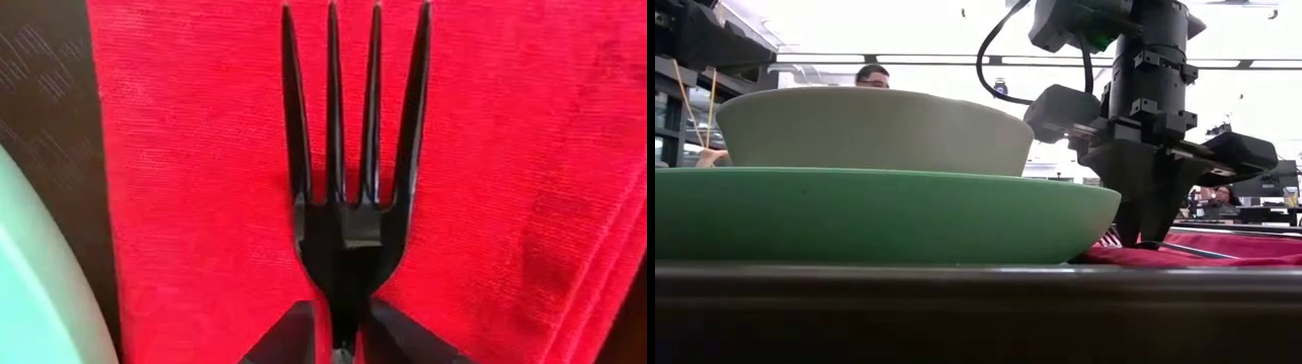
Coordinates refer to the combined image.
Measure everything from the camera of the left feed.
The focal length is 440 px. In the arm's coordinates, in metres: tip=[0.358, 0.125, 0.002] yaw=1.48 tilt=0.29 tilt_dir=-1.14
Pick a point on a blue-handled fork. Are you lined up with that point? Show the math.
Blue-handled fork: pixel (350, 257)
Going straight down, the gripper lands at: (339, 319)
Error right in the image: about 0.001 m
Error up in the image: about 0.020 m
Image right, in the arm's axes = (cos(yaw), sin(yaw)) = (cos(1.48), sin(1.48)) = (0.091, 0.996)
Image up, in the arm's axes = (-sin(yaw), cos(yaw)) = (-0.996, 0.091)
Move = error right * image right + error up * image up = 0.001 * (0.091, 0.996) + 0.020 * (-0.996, 0.091) = (-0.020, 0.003) m
Target = tip + move = (0.358, 0.125) + (-0.020, 0.003) = (0.338, 0.128) m
Distance to move = sqrt((-0.020)^2 + 0.003^2) = 0.02022 m
Lined up (within 0.02 m)? 0.02022 >= 0.02, so no
